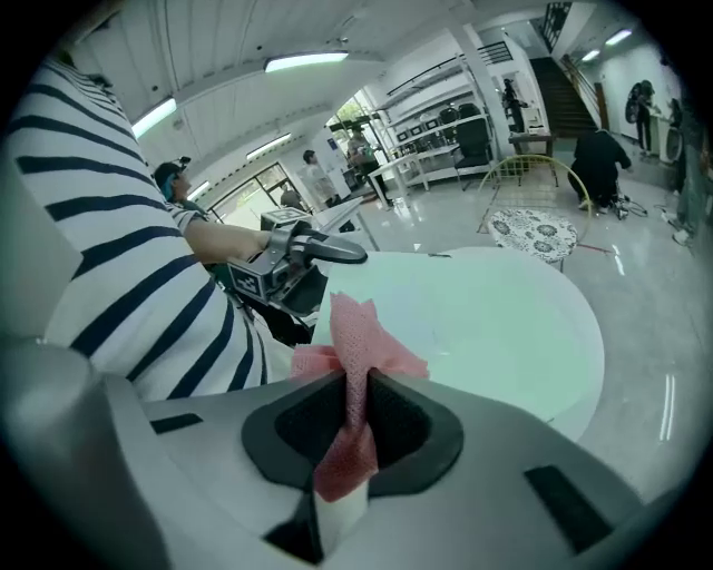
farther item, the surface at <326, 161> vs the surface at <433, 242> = the surface at <326, 161>
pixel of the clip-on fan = not in the image
